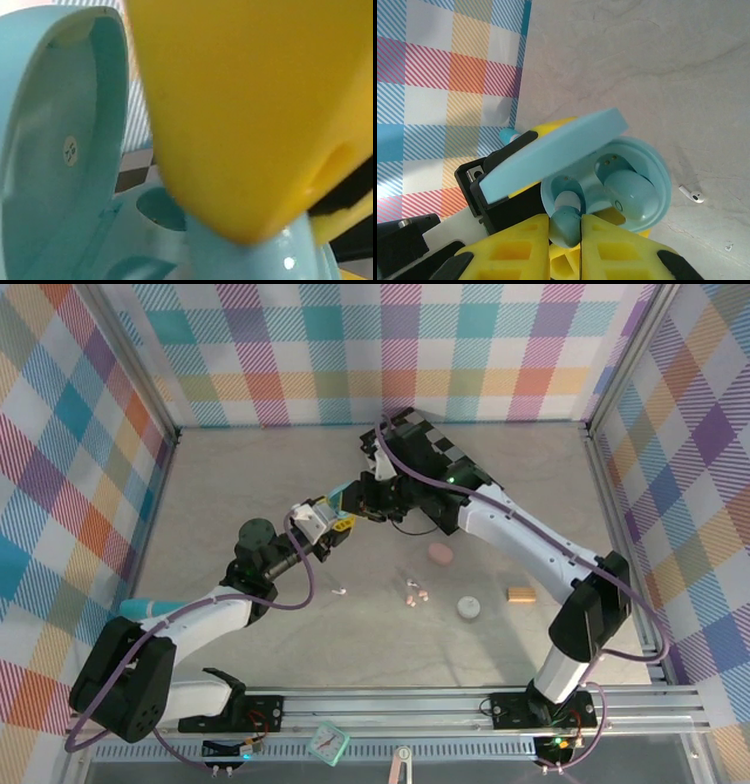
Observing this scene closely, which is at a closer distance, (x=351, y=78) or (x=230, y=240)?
(x=351, y=78)

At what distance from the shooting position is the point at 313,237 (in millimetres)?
61

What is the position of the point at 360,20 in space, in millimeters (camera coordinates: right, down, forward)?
(12, -8, 31)

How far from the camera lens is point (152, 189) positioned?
3.58 inches

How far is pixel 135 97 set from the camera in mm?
657

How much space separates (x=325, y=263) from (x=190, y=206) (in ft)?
0.095

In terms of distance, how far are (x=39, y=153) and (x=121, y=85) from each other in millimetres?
25

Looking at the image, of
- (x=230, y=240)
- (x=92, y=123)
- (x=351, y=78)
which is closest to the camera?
(x=351, y=78)

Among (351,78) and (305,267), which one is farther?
(305,267)

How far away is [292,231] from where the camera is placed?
5.5 centimetres

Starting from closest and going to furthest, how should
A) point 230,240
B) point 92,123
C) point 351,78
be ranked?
1. point 351,78
2. point 230,240
3. point 92,123

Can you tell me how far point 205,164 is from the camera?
50mm

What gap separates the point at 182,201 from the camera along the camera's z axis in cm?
5.6

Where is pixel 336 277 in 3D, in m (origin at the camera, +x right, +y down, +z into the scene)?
(0.023, 0.021, 0.071)

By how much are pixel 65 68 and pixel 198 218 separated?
0.034 meters

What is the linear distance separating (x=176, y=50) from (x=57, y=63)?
33 mm

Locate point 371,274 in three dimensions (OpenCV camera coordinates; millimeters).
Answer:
(142, 104, 360)

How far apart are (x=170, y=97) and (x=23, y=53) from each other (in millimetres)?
16

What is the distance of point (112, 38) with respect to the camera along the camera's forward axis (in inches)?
3.28

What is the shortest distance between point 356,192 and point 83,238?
4.4 centimetres

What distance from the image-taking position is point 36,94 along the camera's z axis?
0.222 ft

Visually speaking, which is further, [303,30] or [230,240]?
[230,240]

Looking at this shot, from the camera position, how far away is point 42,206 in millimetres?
74
